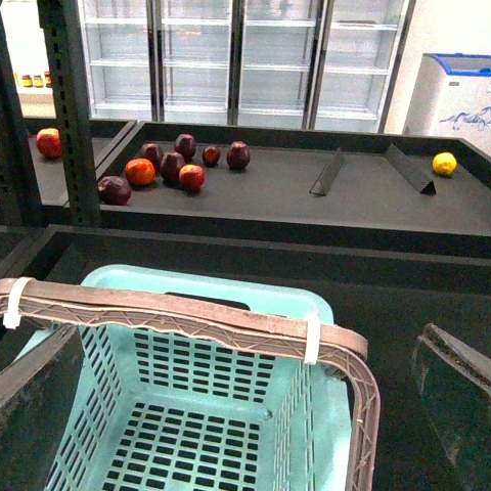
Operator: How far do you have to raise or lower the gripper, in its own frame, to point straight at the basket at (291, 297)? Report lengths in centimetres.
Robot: 22.2 centimetres down
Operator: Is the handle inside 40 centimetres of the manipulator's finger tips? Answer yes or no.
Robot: yes
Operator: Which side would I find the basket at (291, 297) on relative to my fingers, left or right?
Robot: right
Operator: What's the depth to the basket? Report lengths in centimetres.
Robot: approximately 48.6 centimetres
